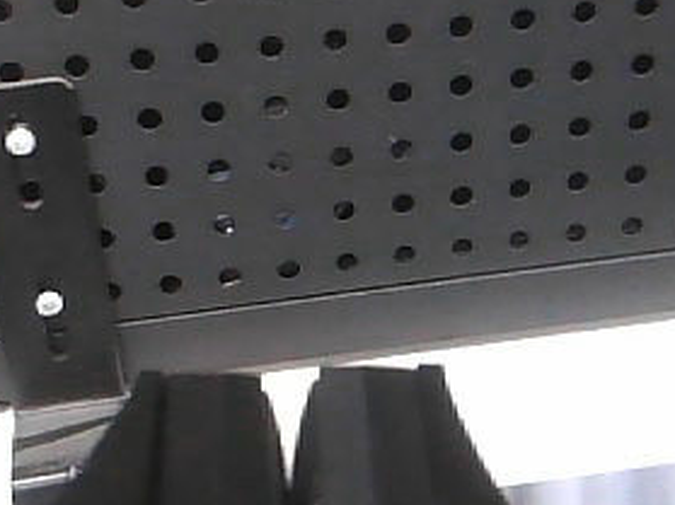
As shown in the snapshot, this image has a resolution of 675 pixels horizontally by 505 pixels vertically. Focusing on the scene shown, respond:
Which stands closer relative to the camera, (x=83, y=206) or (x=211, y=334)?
(x=83, y=206)

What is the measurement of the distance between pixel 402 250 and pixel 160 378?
0.22m

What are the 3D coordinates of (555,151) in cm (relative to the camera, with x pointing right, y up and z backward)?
(5.7, 2.7, -31.6)

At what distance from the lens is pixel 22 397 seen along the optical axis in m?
0.32

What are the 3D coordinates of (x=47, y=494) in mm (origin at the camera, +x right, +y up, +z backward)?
(-73, -60, -305)

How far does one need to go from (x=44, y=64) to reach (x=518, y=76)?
0.396 feet

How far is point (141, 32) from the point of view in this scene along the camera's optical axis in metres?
0.28

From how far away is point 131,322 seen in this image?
322mm

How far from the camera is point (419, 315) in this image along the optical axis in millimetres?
335

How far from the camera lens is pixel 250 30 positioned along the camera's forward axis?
0.29 m

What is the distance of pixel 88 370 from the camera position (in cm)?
32.2

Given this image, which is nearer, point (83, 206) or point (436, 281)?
point (83, 206)

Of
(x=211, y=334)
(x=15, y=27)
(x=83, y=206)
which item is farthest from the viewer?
(x=211, y=334)

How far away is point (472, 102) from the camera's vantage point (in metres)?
0.30

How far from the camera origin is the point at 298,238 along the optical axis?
31.7 cm

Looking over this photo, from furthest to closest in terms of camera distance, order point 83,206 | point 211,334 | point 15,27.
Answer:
point 211,334 > point 83,206 > point 15,27

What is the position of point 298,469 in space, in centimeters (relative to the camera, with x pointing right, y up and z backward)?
(-0.3, -1.7, -9.7)

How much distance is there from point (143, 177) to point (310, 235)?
0.154 ft

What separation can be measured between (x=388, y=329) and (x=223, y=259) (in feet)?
0.17

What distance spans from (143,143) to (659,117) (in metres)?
0.14

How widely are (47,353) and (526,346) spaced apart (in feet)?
0.44

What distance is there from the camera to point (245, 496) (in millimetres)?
91

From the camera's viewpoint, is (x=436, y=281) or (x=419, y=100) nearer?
(x=419, y=100)
